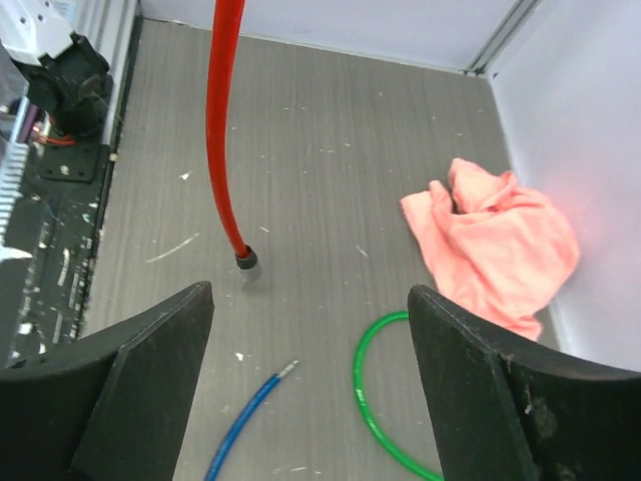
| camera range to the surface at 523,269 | 595 mm |
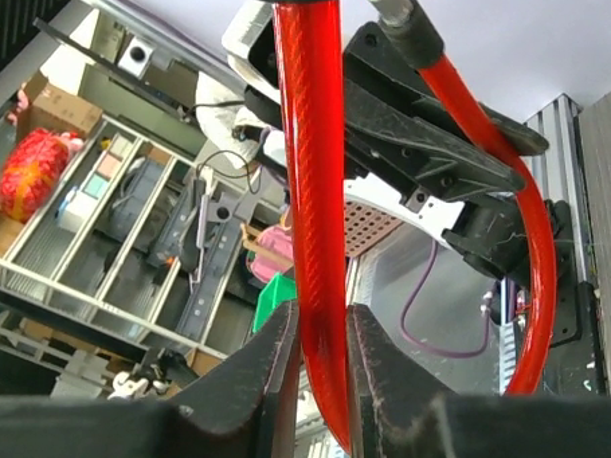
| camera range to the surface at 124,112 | 4503 mm |
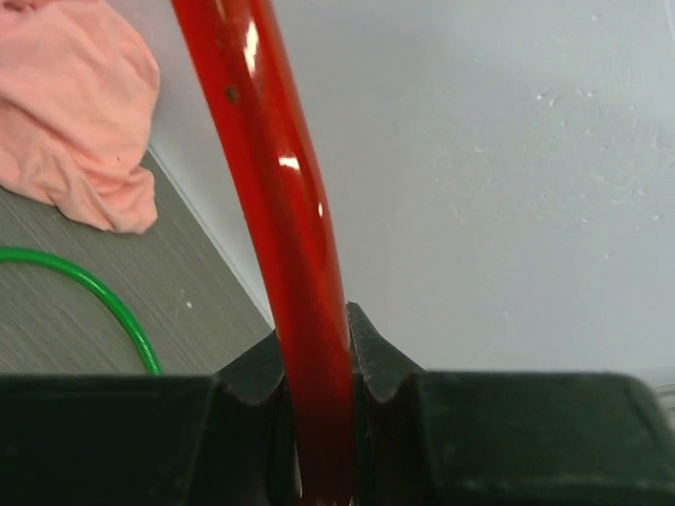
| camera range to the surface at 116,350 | 417 mm |
